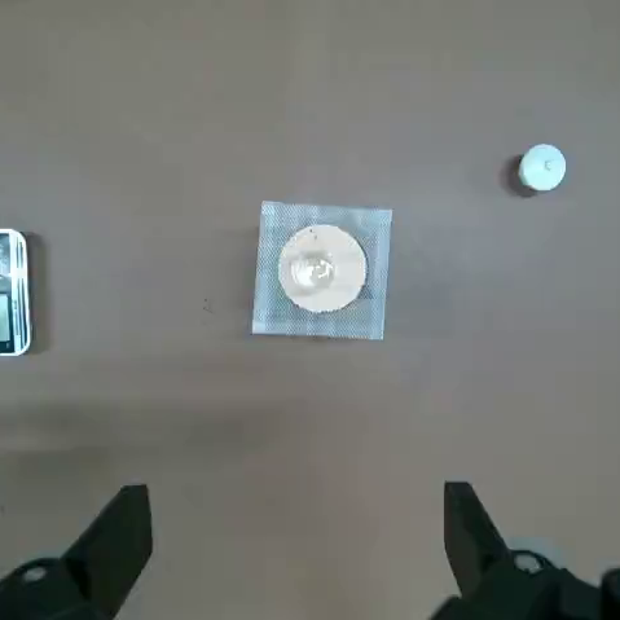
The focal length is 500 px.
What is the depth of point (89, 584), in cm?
10.8
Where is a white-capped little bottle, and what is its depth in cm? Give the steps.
Position in the image: (542, 167)
Edges: (518, 168), (566, 168)
Apparent size = 566 - 518 = 48 px
Actual size ~ 5.4 cm
Distance = focal length * actual size / apparent size = 500 * 5.4 / 48 = 56.2 cm
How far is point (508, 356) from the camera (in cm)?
61.1
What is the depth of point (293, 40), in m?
0.589
